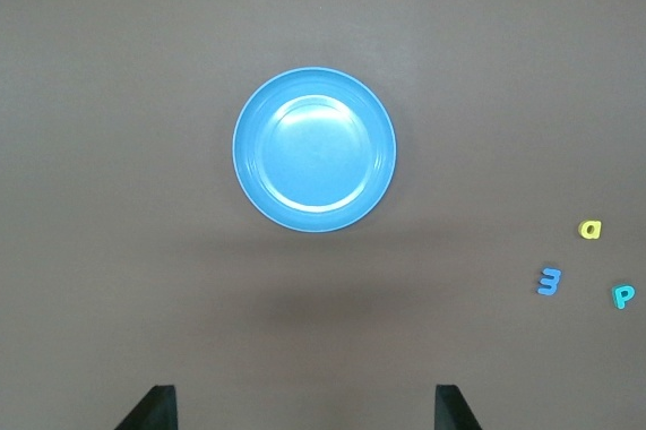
would the blue plate at 315,147 be more than 0.5 metres across
Yes or no?
Answer: No
